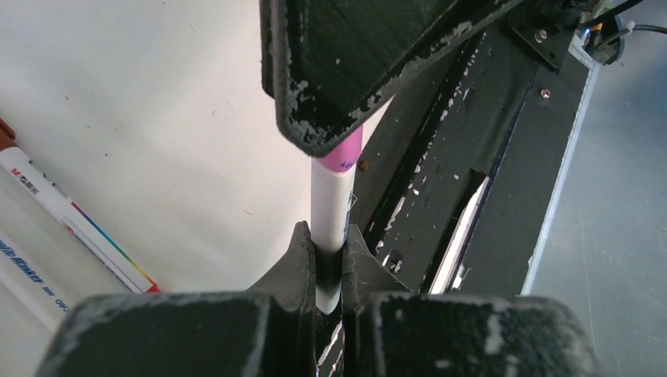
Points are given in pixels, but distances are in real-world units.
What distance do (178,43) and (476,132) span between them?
221 millimetres

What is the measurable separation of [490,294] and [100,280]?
0.243m

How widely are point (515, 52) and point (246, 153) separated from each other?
258mm

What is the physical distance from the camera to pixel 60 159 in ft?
0.557

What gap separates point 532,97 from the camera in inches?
11.64

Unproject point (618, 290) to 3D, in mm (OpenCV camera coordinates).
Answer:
(247, 88, 292)

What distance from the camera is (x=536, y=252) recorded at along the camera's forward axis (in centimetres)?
26.6

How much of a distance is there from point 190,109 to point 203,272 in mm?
94

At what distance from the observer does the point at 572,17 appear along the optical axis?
0.320 m

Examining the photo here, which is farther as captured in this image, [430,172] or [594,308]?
[594,308]

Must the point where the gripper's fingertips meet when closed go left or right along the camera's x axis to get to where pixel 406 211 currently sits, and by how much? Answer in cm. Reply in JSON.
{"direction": "right", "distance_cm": 5.0}

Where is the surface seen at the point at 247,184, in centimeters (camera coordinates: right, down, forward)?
(-5.2, -0.4, 20.1)

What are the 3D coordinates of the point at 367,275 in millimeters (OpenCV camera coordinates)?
(8, 22, 87)

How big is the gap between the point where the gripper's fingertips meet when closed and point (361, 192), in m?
0.097

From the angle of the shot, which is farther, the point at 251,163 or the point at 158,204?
the point at 251,163

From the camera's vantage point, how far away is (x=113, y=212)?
174 mm

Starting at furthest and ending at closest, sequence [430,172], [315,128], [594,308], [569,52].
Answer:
[569,52] → [594,308] → [430,172] → [315,128]

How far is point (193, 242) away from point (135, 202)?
0.036 m

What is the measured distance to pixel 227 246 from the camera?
191 millimetres

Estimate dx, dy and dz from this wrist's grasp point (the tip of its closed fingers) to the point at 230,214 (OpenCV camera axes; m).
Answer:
(-0.059, -0.004, 0.045)

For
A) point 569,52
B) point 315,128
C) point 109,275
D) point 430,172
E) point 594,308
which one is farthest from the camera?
point 569,52

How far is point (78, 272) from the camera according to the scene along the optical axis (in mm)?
163

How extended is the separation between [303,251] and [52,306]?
0.139 m

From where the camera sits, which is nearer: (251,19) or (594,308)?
(251,19)

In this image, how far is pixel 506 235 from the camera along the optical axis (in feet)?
0.844

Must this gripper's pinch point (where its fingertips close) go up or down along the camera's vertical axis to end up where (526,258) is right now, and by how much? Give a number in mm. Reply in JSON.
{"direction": "down", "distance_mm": 36}

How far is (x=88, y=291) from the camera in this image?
0.163 metres
